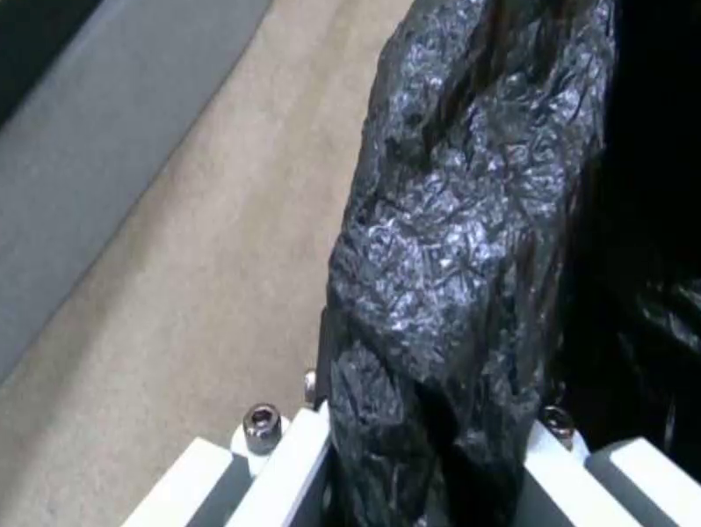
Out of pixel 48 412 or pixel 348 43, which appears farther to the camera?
pixel 348 43

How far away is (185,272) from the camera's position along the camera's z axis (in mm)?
556

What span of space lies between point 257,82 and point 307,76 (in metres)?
0.081

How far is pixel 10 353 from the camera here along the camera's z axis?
0.508m

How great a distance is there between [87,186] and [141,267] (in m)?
0.098

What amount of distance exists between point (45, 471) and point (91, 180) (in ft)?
0.859

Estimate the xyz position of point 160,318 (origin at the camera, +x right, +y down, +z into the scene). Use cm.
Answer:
(-23.8, 5.1, 53.2)

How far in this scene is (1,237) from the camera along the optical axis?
458 millimetres

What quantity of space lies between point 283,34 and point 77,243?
40.9cm

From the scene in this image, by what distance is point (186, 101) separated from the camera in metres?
0.638

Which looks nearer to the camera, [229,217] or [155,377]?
[155,377]

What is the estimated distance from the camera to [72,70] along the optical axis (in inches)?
18.70

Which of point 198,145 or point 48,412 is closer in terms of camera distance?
point 48,412

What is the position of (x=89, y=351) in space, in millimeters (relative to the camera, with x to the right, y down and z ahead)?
(-324, 82, 520)

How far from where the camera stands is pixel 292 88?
68.0 cm

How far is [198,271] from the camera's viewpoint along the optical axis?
556 mm

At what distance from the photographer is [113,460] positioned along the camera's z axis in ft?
1.512

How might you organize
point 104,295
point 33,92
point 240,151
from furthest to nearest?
1. point 240,151
2. point 104,295
3. point 33,92

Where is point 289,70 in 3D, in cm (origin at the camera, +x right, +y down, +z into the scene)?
(-9.8, -23.1, 69.9)

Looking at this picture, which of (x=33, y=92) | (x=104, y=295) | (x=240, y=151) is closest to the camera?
(x=33, y=92)

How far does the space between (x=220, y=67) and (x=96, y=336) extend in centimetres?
35.9

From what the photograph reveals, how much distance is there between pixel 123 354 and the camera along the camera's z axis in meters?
0.515

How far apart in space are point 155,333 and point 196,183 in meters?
0.179
